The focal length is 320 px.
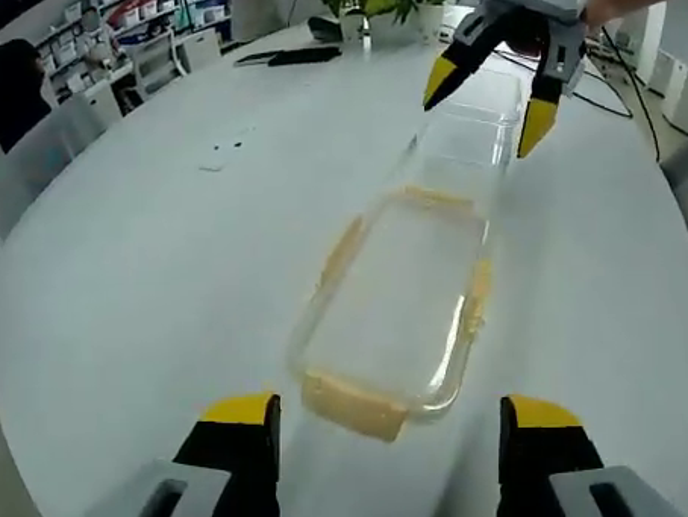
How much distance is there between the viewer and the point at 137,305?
0.830ft

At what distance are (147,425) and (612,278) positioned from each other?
387mm

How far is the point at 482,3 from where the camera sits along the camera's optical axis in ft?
0.623

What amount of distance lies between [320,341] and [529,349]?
0.459 ft

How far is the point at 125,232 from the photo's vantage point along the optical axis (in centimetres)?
32.5

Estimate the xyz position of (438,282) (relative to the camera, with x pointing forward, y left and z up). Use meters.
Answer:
(0.224, -0.068, -0.018)

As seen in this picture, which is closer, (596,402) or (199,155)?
(596,402)

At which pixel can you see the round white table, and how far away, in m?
[140,270], 0.280 m

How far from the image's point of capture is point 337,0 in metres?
0.624

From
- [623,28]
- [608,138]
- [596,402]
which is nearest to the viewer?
[596,402]

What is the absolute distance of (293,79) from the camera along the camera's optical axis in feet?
1.826

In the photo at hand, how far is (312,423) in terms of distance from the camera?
0.575 ft

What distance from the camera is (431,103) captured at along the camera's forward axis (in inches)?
9.31

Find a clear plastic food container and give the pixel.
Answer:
(397, 294)

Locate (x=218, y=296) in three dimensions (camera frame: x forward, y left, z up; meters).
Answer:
(0.246, 0.102, -0.031)

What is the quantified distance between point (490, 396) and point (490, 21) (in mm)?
283

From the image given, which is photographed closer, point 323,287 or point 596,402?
point 596,402

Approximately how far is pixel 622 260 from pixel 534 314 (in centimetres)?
11.9

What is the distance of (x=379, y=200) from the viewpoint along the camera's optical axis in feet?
0.941
